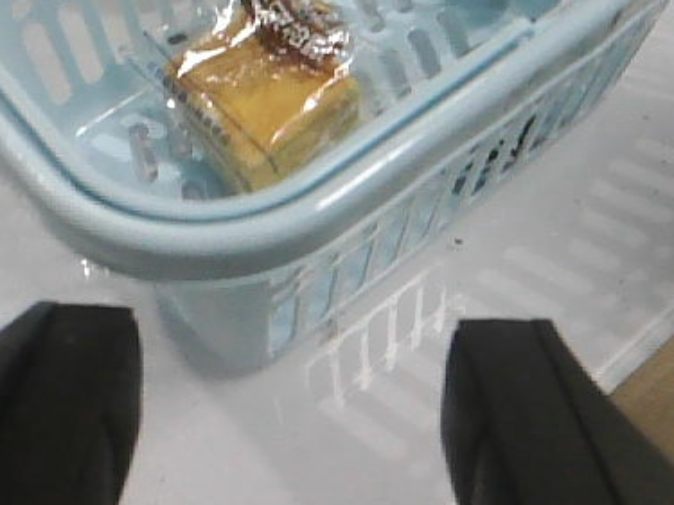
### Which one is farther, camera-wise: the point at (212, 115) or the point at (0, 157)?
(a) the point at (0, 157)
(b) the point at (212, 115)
b

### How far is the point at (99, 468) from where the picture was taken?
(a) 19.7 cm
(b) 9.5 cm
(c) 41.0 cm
b

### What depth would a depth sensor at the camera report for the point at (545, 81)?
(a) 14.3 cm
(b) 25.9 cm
b

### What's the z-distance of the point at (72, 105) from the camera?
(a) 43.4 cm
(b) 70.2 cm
a

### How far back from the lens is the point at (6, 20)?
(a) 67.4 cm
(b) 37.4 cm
b

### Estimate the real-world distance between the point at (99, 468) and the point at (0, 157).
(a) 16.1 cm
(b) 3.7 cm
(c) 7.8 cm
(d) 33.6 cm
a

